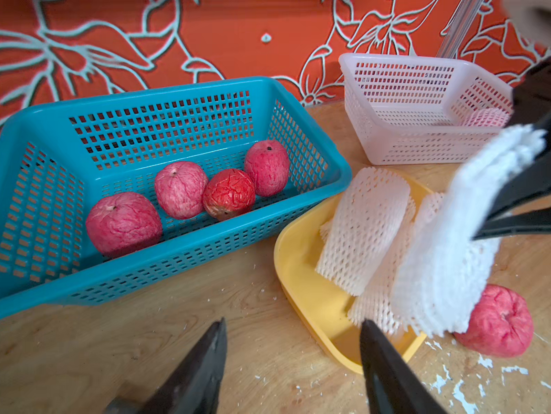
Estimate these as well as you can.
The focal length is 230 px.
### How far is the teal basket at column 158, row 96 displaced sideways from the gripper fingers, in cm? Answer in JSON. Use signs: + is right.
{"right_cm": -19.5}

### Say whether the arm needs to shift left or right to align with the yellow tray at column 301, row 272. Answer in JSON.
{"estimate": "right"}

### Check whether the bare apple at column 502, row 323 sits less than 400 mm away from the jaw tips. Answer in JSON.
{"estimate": true}

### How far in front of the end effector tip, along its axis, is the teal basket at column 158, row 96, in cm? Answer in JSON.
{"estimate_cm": 30.1}

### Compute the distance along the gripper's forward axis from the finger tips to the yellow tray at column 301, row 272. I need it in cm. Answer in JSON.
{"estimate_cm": 16.6}

